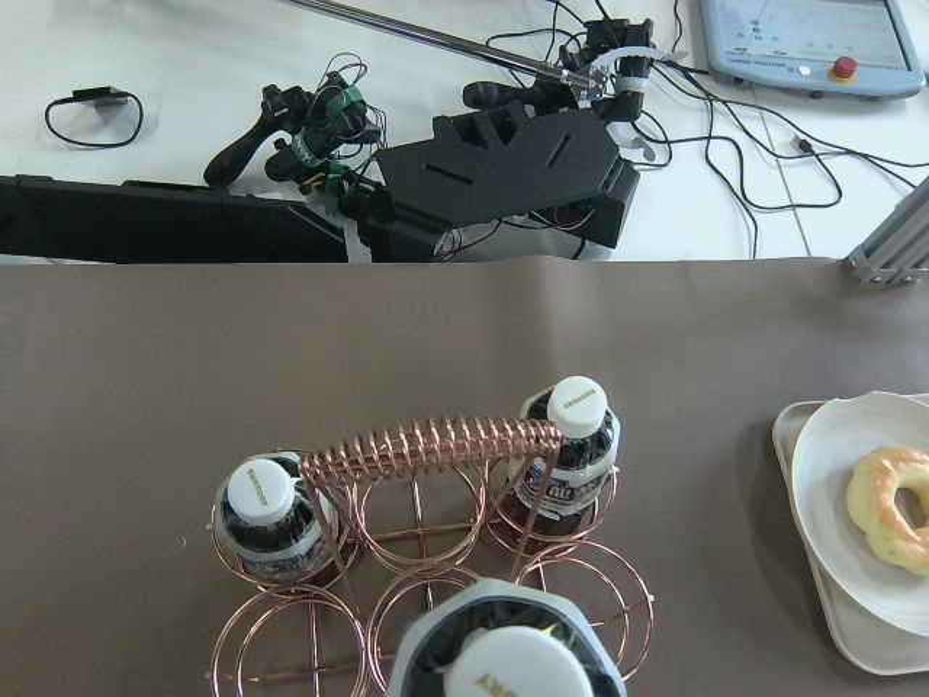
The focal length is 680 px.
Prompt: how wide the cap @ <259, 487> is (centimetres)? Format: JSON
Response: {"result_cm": 3.2}

